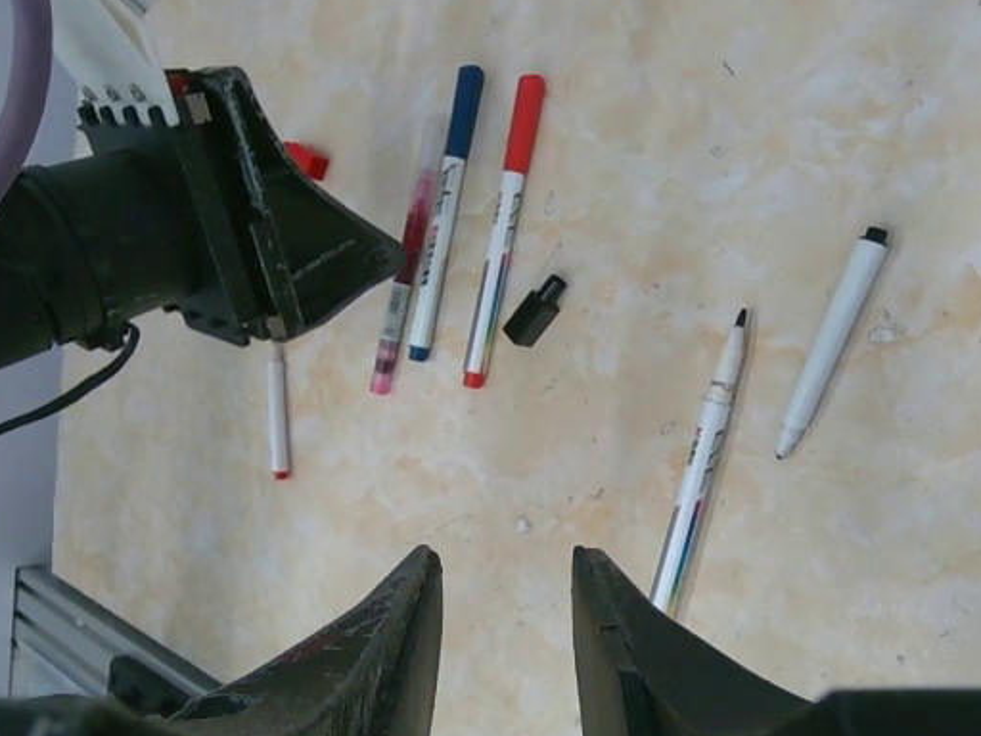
To be in line with the white-barrelled pen at (274, 372), the fingertips should slide 0.148 metres left.
Relative to my fingers, the white pen at (866, 257) is on my right.
The approach-axis offset between the TCP and the red cap at (531, 91) is 0.255 metres.
The side offset from the fingertips to the red cap at (531, 91) works out to 0.006 metres right.
